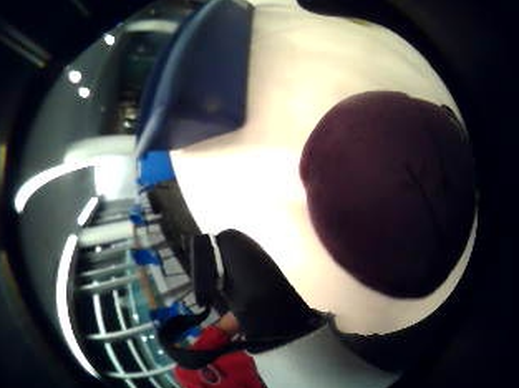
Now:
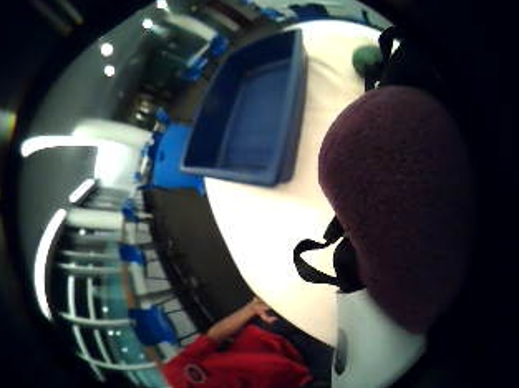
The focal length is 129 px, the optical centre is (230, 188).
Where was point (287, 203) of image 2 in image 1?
[250, 165]
